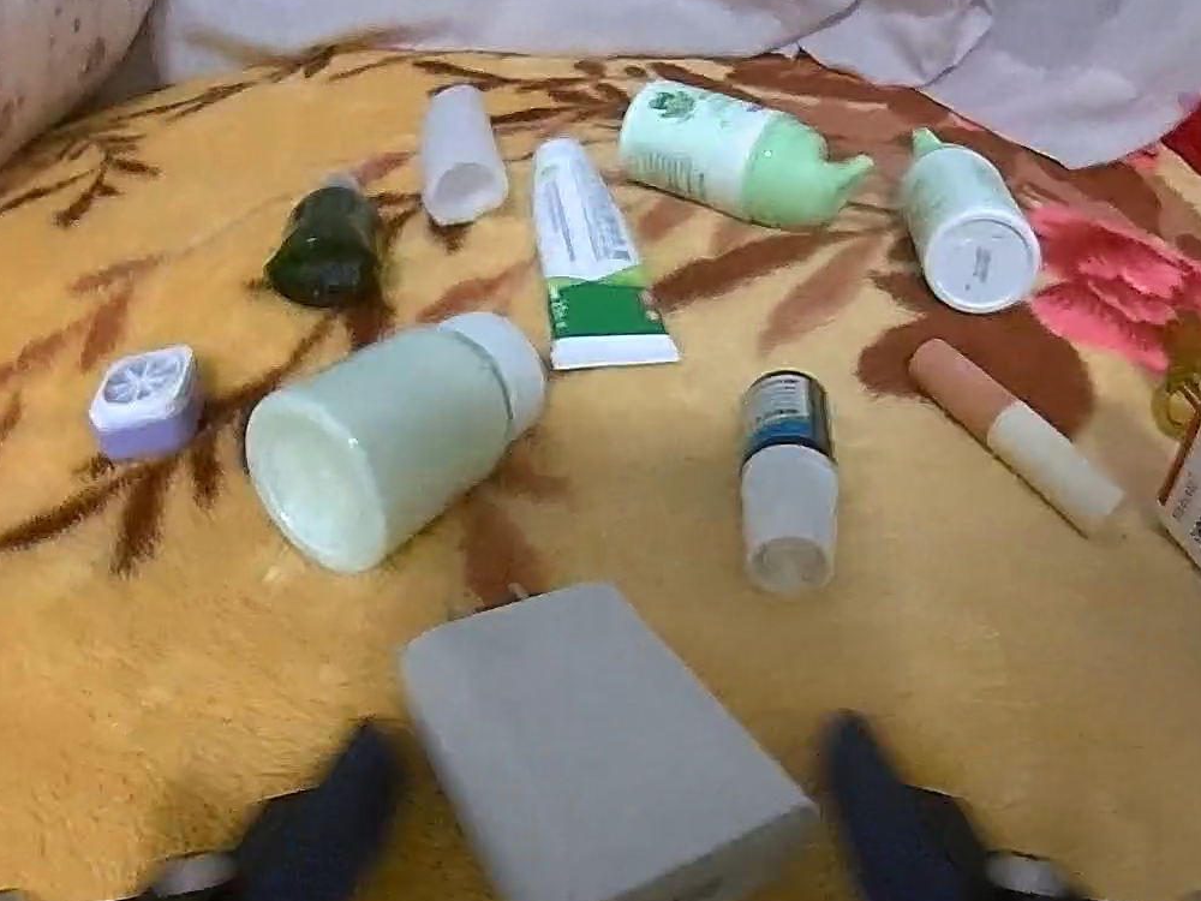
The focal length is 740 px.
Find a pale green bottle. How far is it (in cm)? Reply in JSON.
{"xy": [381, 452], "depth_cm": 13.4}
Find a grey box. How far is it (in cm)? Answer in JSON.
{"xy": [597, 776], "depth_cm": 8.8}
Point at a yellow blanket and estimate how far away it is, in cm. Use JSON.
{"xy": [9, 728], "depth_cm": 10.5}
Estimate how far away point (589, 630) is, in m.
0.11
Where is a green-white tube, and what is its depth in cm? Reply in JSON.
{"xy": [597, 272], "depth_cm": 22.4}
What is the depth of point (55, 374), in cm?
19.5
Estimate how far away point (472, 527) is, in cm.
16.3
